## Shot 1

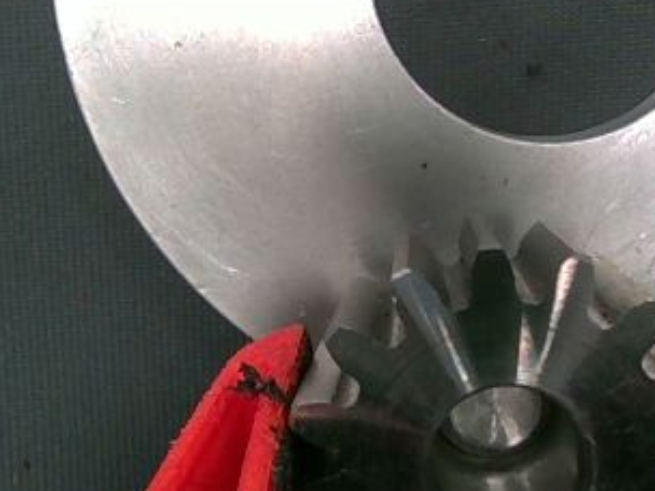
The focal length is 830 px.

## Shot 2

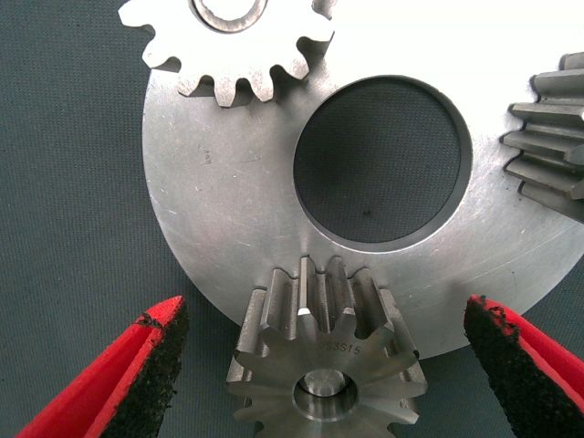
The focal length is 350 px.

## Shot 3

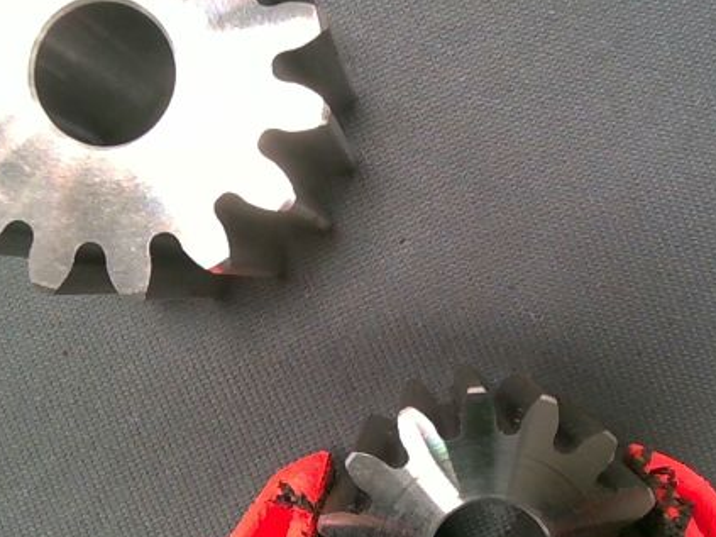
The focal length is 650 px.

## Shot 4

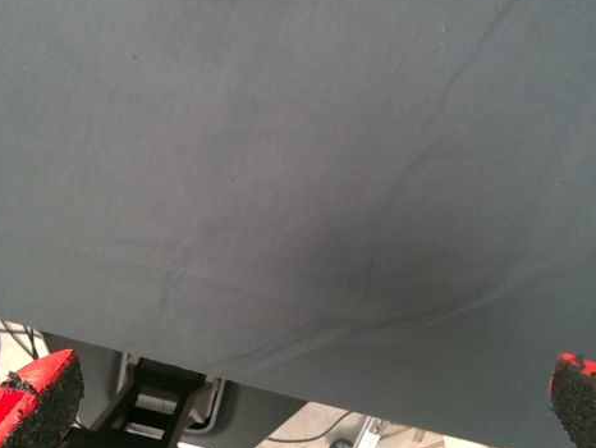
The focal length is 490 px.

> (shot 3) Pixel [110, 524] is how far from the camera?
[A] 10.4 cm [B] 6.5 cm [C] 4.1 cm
A
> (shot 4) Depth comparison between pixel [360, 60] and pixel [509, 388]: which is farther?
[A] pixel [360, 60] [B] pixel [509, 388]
B
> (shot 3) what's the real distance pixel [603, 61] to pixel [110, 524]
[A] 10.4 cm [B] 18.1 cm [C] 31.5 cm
A
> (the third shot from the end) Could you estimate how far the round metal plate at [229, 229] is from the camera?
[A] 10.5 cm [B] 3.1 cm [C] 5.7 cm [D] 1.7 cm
A
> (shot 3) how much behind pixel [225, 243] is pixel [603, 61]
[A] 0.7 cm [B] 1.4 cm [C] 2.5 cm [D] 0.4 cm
C
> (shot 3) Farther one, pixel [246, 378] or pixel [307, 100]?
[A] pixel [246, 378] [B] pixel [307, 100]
A
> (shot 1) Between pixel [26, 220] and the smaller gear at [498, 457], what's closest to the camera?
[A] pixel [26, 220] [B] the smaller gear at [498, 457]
B
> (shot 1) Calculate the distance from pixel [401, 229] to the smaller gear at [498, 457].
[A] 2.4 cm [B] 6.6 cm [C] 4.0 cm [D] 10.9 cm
C
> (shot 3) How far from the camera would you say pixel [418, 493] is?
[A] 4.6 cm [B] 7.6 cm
B
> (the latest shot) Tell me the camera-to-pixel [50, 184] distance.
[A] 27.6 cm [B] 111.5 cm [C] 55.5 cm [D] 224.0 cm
A
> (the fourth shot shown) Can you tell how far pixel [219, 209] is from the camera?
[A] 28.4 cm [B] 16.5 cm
A
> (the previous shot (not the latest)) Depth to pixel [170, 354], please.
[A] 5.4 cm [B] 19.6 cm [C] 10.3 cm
C
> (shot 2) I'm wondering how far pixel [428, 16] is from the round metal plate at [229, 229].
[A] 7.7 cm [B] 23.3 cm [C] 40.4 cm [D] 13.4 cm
A
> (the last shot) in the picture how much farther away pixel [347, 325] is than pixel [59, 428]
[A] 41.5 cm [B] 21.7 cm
B
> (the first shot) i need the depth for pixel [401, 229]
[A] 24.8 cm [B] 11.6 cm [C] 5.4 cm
B
